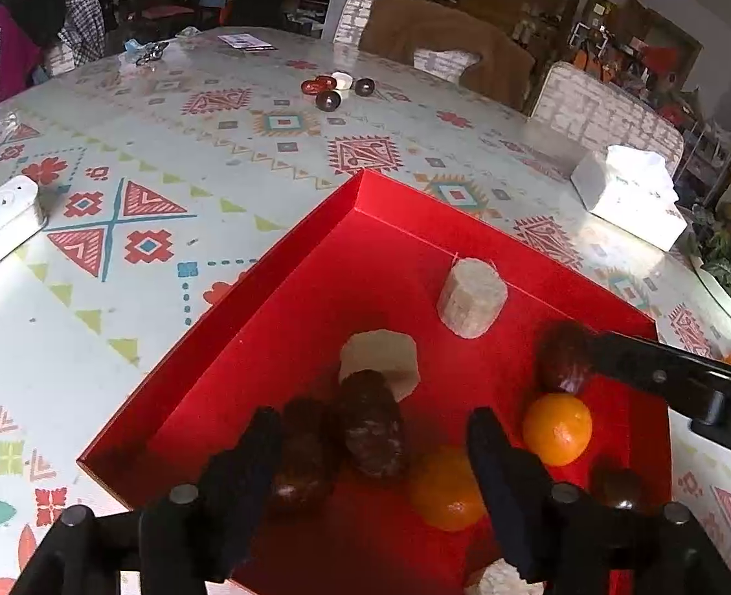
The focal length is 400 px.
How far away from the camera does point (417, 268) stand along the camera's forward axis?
0.249 meters

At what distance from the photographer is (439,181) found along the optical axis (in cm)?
34.8

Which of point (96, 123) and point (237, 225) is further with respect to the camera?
point (96, 123)

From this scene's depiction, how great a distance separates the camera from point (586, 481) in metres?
0.169

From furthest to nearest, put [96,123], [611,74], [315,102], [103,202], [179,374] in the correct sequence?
[611,74] > [315,102] > [96,123] > [103,202] > [179,374]

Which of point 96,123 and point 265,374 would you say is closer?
point 265,374

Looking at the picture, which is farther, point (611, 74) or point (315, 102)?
point (611, 74)

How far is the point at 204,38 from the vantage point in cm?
57.8

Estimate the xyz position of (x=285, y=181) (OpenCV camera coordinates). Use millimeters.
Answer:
(-61, -88, 292)

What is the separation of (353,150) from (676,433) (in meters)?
0.358

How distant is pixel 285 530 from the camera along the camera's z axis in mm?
130

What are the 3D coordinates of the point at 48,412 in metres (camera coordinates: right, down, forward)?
(-0.146, 0.051, 0.134)

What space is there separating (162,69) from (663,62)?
3.301m

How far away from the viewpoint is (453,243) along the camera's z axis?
26.1 centimetres

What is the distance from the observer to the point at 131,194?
24.5cm

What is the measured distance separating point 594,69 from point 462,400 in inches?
109.89

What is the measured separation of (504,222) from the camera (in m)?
0.327

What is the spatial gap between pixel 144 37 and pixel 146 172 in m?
3.145

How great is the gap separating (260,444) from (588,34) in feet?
10.007

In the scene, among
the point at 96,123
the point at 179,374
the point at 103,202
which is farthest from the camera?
the point at 96,123

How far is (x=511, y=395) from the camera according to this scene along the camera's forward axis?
19.8 centimetres

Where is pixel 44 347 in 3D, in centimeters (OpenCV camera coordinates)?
(-16.4, 2.4, 15.4)

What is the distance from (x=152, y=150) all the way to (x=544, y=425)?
34.4 centimetres
